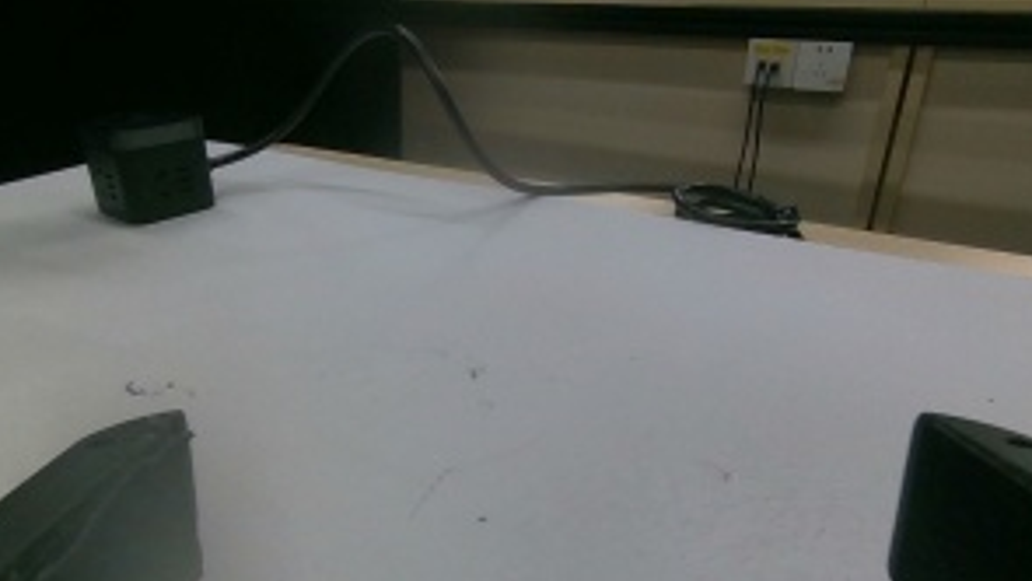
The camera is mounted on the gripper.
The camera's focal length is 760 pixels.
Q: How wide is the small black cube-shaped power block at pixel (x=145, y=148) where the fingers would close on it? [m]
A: 0.067 m.
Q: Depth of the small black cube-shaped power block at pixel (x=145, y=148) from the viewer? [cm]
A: 45.6 cm.
